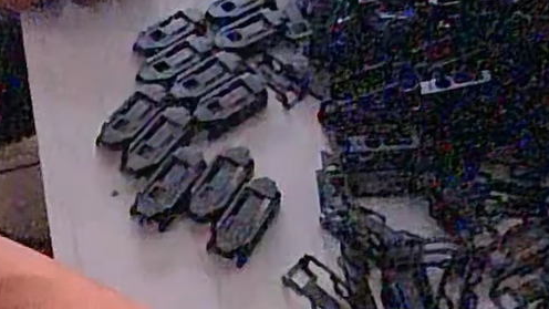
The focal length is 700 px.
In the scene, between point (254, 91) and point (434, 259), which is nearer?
point (434, 259)

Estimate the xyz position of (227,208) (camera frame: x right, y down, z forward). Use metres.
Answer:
(-0.025, 0.029, 0.368)

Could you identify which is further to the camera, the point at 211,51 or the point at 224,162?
the point at 211,51

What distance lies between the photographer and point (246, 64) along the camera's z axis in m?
0.430

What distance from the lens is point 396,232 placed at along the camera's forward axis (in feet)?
1.216

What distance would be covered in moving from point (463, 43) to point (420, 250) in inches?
4.88

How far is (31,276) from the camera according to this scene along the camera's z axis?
28.3 centimetres

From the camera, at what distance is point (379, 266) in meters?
0.361

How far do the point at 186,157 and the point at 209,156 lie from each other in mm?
13

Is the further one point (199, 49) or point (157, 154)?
point (199, 49)

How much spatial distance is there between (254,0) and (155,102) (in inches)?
4.22

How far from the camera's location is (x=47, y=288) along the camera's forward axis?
28.1cm

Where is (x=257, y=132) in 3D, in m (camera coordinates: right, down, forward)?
(-0.010, -0.013, 0.403)

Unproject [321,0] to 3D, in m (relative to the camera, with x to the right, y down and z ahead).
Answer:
(0.031, -0.101, 0.460)

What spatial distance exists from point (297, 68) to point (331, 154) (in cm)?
7.2

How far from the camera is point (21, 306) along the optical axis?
0.893 ft

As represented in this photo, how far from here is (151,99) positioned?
0.407 meters

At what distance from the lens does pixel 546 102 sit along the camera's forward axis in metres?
0.387

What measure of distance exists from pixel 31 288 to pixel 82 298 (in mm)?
21

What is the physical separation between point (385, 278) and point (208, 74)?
0.159m

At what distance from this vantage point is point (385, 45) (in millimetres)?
427
